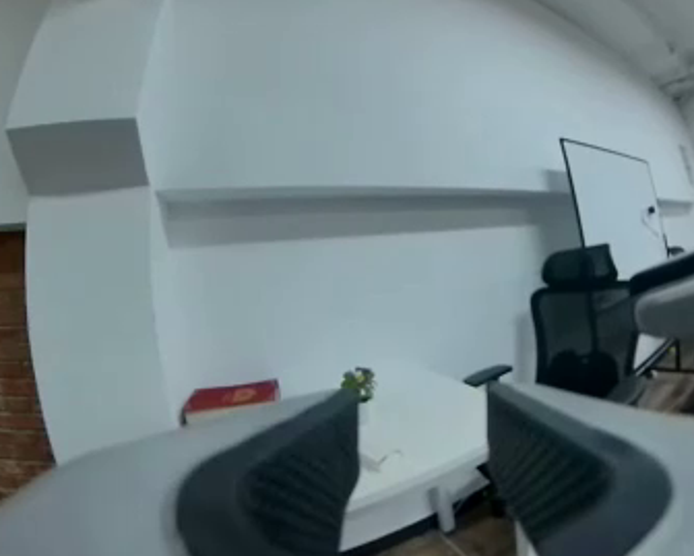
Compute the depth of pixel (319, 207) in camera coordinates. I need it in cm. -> Approx. 112 centimetres.
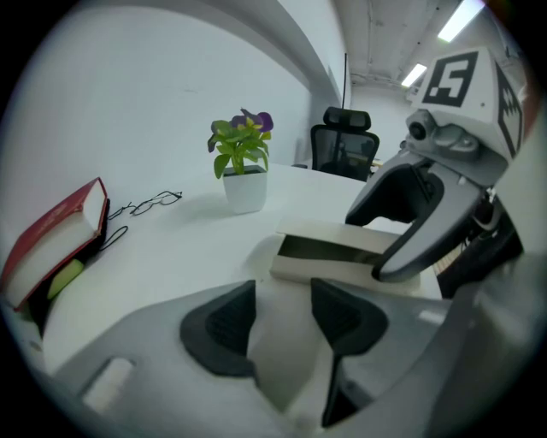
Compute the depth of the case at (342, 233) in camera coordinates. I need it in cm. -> Approx. 11 centimetres.
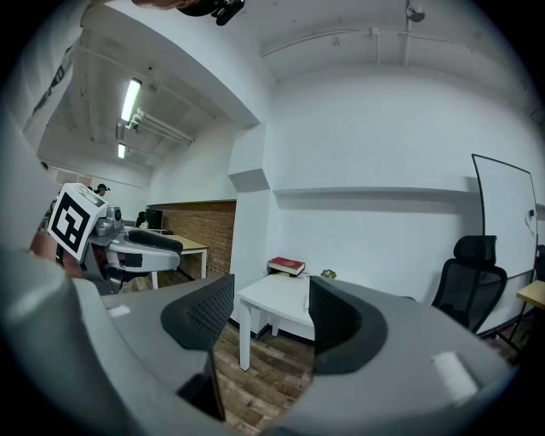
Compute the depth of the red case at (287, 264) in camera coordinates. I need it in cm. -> Approx. 99 centimetres.
